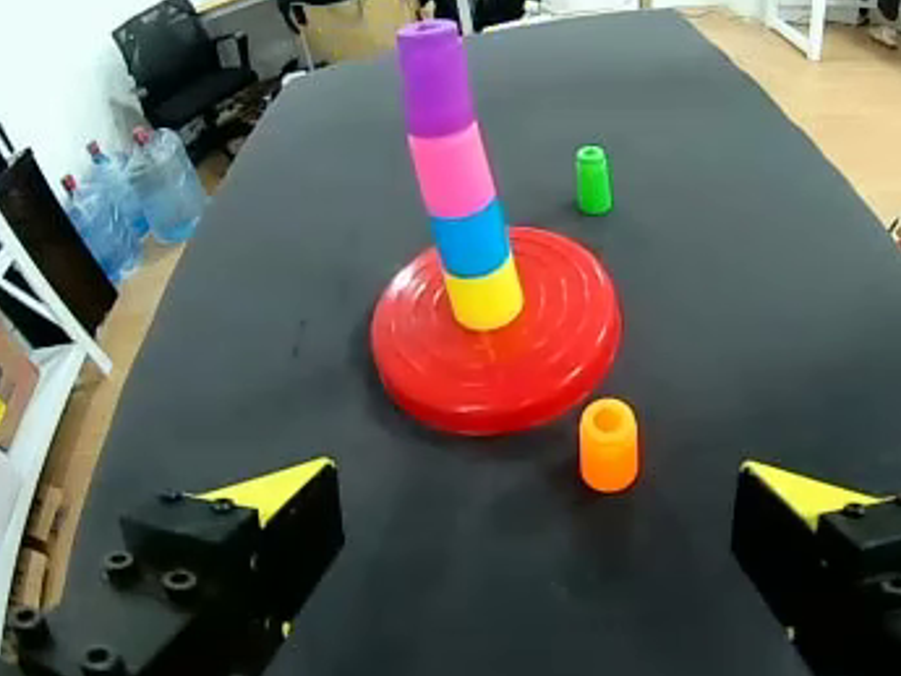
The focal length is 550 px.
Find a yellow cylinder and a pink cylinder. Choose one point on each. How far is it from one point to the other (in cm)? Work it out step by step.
Yellow cylinder: at (484, 298), depth: about 34.1 cm
Pink cylinder: at (453, 173), depth: about 28.4 cm
Gap across the image: about 7.0 cm
Depth gap = 34.1 - 28.4 = 5.7 cm
Total distance = sqrt(gap across the image^2 + depth gap^2) = sqrt(7.0^2 + 5.7^2) = 9.0 cm
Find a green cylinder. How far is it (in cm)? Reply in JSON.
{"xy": [594, 160], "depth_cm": 43.9}
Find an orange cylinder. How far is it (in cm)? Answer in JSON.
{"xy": [609, 421], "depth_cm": 26.9}
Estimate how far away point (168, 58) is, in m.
2.029
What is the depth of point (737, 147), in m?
0.525
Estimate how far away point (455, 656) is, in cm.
22.4
